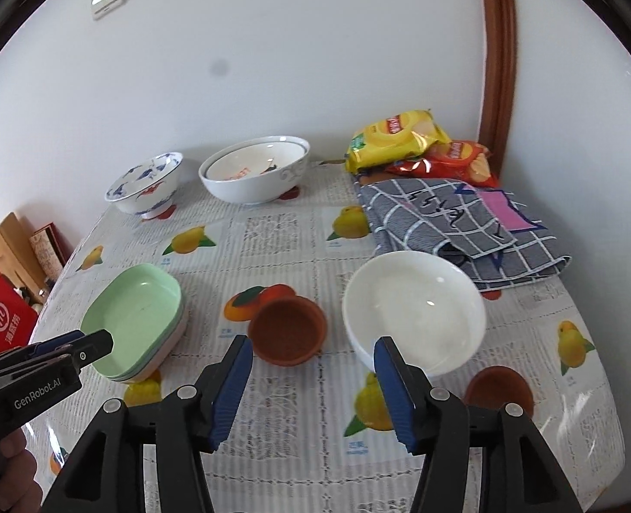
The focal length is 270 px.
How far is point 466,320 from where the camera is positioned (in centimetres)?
19.6

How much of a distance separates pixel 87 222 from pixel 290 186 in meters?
0.666

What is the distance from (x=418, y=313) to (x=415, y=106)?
0.475 meters

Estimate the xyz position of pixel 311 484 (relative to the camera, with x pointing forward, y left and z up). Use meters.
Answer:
(0.150, 0.003, -0.175)

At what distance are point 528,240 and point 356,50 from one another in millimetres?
453

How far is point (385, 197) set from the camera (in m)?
0.319

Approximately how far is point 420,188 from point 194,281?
0.331 m

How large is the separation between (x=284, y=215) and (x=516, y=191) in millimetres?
521

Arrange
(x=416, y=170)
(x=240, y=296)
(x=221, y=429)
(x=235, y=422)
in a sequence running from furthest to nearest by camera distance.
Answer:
(x=416, y=170)
(x=240, y=296)
(x=235, y=422)
(x=221, y=429)

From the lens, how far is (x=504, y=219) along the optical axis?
0.303 m

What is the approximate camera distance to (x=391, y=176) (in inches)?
17.61

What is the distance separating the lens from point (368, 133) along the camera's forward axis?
1.436ft

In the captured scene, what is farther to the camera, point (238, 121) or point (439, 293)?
point (238, 121)

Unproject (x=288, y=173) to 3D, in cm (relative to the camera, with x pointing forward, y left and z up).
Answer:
(38.1, 4.0, 12.4)

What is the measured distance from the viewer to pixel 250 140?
0.497 m

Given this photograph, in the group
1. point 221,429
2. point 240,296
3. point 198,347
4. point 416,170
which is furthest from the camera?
point 416,170

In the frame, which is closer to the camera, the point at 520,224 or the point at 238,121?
the point at 520,224

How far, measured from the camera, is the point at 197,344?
253 millimetres

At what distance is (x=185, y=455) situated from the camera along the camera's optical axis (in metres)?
0.045

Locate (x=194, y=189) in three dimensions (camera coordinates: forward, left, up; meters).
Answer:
(0.514, 0.257, 0.146)

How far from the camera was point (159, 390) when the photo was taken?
21.2 centimetres

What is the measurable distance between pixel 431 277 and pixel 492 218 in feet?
0.555

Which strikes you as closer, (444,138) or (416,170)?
(444,138)
